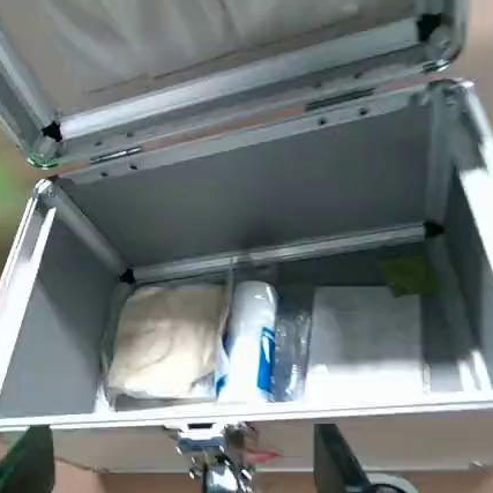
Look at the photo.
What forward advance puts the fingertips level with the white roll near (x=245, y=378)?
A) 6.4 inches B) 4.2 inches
B
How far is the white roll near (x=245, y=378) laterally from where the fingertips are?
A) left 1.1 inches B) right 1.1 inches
B
